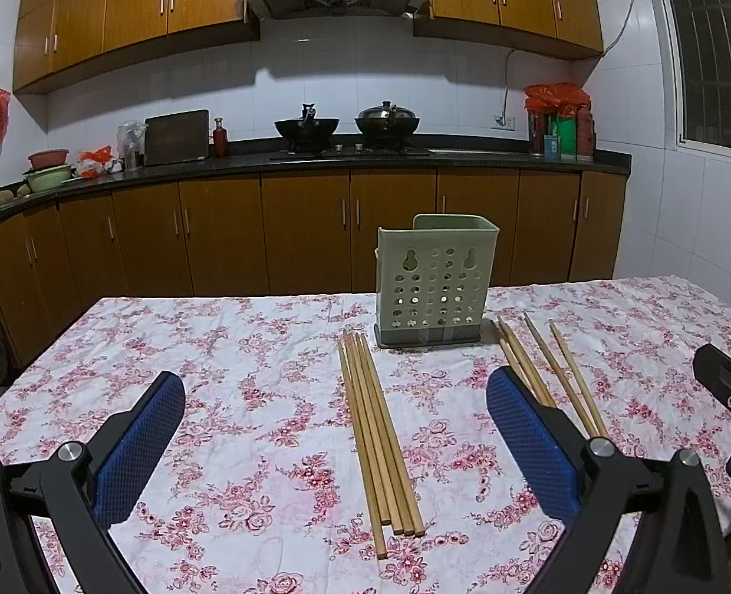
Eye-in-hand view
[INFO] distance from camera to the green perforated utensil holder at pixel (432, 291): 403 mm
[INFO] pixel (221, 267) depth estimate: 1578 mm
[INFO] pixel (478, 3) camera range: 1328 mm
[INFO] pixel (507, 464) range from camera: 263 mm
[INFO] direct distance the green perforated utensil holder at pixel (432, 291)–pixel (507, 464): 206 mm
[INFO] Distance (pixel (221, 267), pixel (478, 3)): 1855 mm
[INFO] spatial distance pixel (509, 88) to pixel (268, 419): 2294 mm
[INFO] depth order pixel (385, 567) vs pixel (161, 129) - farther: pixel (161, 129)
